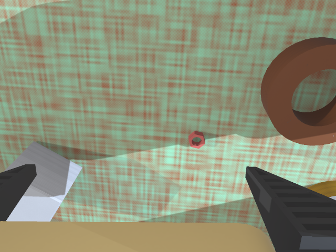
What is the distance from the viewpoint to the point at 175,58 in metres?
0.168

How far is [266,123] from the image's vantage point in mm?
182

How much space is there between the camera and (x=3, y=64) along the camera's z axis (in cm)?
17.8

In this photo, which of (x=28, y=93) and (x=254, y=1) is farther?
(x=28, y=93)

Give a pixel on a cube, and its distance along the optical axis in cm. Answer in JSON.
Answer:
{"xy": [44, 184], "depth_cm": 17.8}

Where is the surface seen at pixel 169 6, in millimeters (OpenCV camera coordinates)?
(1, -64, 156)

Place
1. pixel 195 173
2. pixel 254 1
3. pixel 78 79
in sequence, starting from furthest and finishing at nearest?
1. pixel 195 173
2. pixel 78 79
3. pixel 254 1

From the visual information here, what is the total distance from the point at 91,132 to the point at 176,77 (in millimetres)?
69

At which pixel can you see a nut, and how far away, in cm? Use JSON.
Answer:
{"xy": [196, 144], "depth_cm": 19.0}

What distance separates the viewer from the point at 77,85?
0.181 metres

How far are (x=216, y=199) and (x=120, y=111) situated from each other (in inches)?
3.74

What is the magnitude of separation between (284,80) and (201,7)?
0.190 ft

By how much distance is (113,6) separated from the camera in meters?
0.159

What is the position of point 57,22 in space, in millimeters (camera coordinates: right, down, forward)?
(-63, -58, 165)

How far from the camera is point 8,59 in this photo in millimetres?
177

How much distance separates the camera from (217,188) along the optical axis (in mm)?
208

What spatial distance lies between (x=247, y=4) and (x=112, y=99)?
9.5 centimetres

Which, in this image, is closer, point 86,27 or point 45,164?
point 86,27

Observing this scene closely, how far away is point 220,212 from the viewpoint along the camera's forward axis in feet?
0.715
